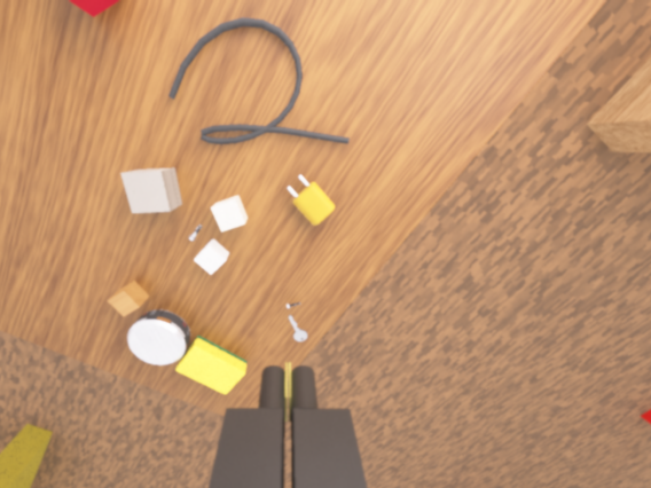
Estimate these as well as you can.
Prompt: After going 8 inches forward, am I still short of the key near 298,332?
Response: Yes.

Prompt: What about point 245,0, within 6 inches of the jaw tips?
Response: No.

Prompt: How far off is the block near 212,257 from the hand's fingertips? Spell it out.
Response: Ten inches.

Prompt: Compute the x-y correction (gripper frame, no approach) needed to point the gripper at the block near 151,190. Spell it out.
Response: Six inches left and two inches up.

